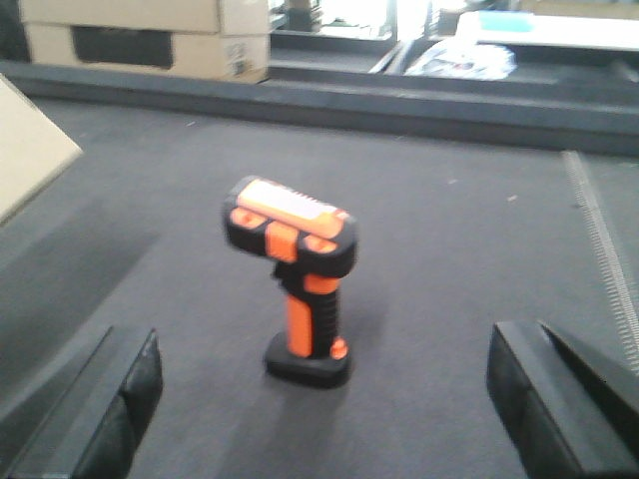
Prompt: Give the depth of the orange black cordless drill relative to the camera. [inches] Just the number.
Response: 14.3

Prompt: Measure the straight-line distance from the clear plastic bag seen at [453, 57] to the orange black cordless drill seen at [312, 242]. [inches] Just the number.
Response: 54.6

